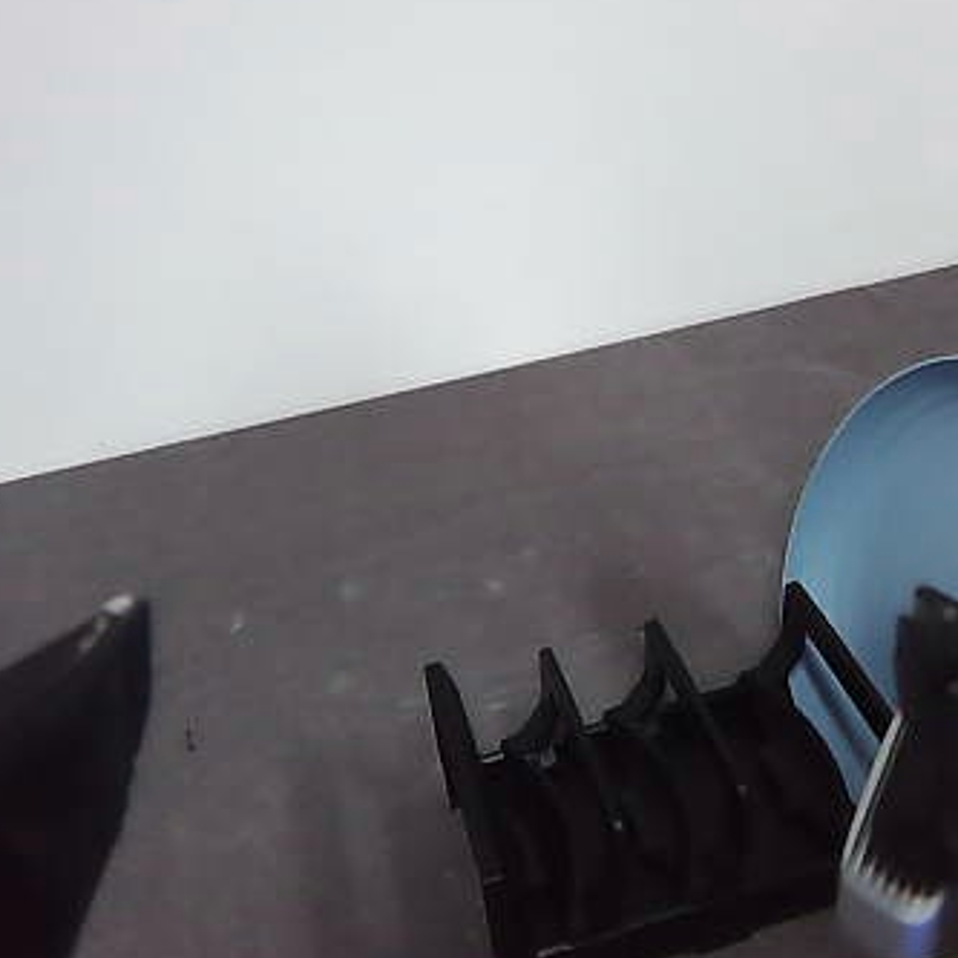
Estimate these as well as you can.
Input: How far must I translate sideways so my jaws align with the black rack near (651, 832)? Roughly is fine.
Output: 2 inches to the right
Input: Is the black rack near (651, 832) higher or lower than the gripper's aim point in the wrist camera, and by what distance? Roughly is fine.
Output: 12 inches down
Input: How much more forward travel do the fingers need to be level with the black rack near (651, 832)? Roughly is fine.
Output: 13 inches
